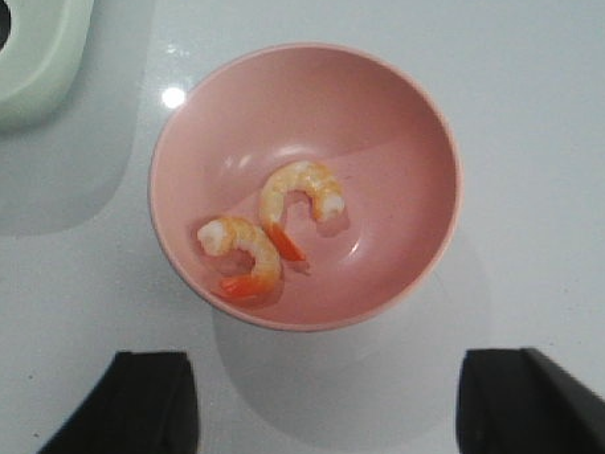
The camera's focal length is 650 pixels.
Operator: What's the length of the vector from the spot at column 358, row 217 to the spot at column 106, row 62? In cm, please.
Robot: ~17.4 cm
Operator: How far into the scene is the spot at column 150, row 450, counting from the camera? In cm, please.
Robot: ~8.8 cm
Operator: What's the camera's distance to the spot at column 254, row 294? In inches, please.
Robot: ~11.9 in
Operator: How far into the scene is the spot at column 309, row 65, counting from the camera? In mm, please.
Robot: ~312 mm
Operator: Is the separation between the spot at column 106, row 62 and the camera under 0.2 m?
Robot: no
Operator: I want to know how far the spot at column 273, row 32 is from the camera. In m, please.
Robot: ~0.383 m
